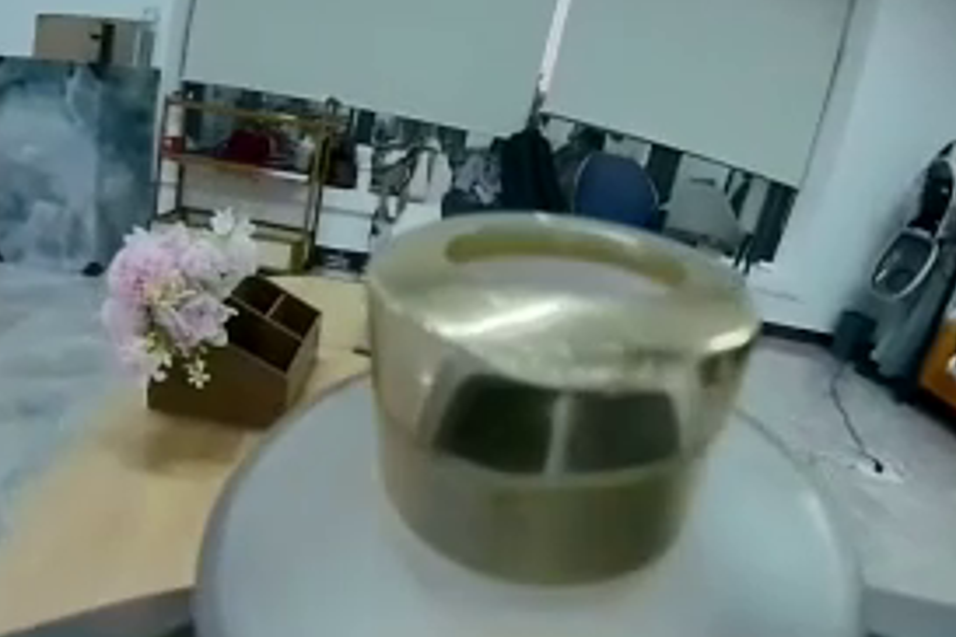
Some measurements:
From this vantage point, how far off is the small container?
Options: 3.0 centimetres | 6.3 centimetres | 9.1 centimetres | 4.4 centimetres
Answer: 6.3 centimetres
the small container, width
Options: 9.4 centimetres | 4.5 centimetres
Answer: 4.5 centimetres
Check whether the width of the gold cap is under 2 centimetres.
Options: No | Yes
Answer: No
